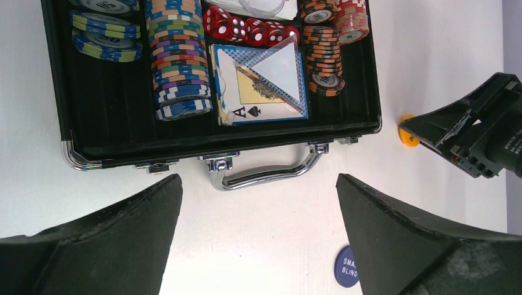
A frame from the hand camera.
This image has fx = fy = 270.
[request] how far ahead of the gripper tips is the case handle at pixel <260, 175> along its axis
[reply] 6.0 cm
